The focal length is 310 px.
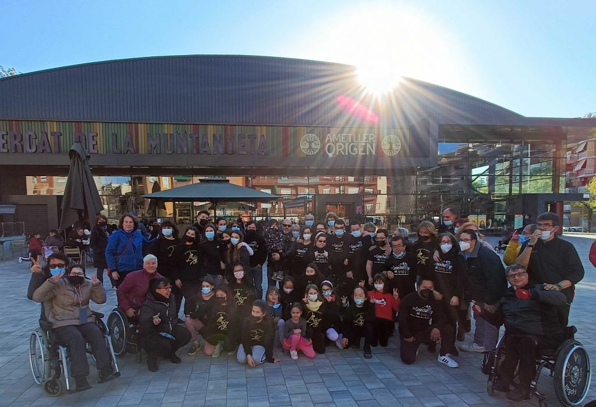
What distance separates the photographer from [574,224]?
33.8 meters

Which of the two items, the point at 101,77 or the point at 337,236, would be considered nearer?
the point at 337,236

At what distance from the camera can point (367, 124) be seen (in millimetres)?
17484

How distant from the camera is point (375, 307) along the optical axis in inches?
183

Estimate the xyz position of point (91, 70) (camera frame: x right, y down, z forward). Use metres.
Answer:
(-11.00, -7.12, 16.48)

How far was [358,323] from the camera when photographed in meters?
4.54

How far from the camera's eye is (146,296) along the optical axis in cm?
420

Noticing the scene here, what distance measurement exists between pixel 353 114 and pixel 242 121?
20.9 ft

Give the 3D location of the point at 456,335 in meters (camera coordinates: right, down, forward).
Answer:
(2.47, 2.05, 4.80)

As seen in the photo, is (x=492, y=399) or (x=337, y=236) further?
(x=337, y=236)

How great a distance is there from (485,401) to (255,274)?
13.0 ft

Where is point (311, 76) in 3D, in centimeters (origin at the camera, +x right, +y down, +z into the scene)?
(84, -778, 1891)

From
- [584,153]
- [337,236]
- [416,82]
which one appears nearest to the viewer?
[337,236]

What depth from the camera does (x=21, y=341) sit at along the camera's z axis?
4.70 meters

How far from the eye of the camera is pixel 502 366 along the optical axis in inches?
128

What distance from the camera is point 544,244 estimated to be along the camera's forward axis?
11.9 ft

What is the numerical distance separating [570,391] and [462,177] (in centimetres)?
1743

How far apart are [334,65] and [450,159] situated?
9.16 m

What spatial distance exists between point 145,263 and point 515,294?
15.0 feet

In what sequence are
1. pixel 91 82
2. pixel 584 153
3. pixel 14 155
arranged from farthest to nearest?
pixel 584 153 > pixel 91 82 > pixel 14 155

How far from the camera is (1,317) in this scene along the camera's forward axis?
5.69 metres

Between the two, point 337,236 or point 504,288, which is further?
point 337,236

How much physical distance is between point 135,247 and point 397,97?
17783 millimetres
